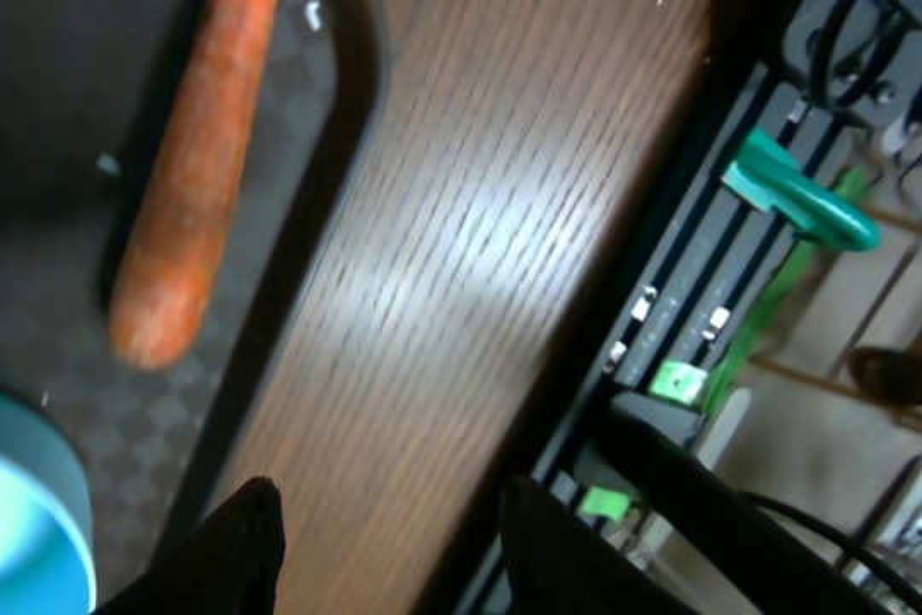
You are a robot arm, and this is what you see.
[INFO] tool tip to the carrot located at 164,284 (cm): 9.7
